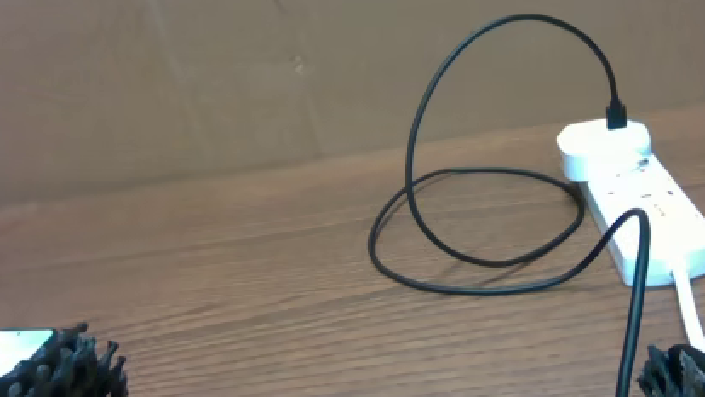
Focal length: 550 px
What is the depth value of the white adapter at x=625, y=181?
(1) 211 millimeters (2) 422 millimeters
(2)
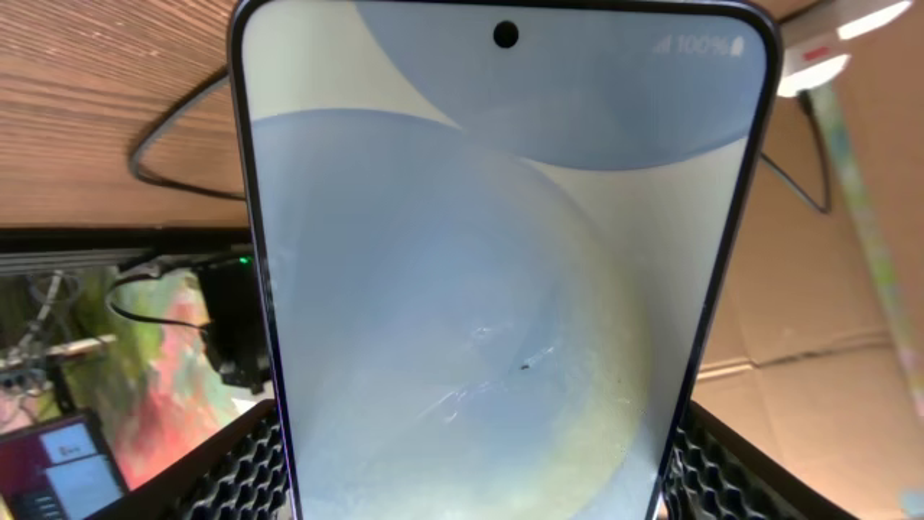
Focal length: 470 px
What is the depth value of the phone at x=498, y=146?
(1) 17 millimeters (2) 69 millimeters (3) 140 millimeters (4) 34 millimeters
(2)
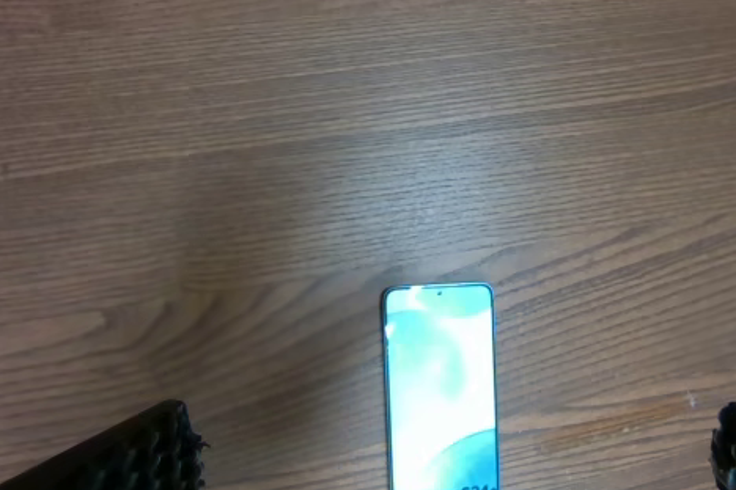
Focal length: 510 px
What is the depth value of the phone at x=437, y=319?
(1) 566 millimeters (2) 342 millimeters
(2)
